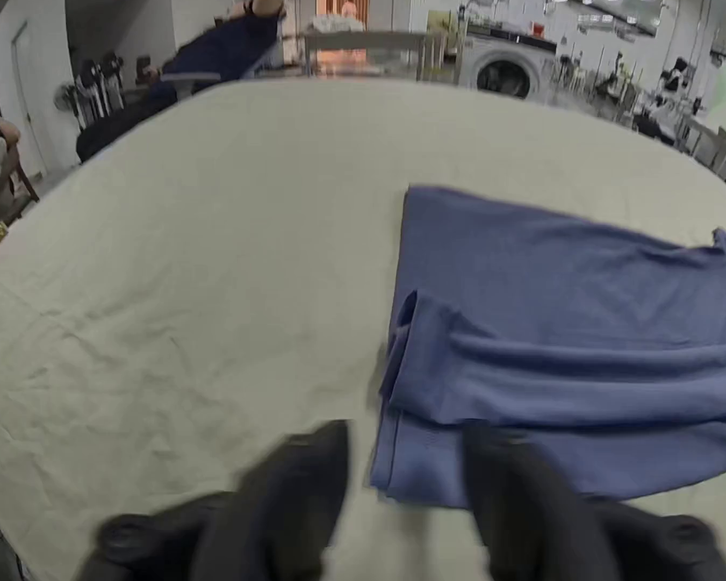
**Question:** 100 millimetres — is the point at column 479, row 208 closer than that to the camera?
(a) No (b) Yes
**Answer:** a

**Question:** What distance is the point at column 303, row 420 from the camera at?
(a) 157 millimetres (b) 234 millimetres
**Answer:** a

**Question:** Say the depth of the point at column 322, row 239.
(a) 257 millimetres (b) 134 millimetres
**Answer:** a

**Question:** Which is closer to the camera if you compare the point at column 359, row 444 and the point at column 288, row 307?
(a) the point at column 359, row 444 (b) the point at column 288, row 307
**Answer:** a

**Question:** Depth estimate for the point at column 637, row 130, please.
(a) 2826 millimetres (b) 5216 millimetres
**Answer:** a

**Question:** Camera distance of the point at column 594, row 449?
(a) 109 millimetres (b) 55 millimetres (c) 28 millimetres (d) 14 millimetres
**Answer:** a

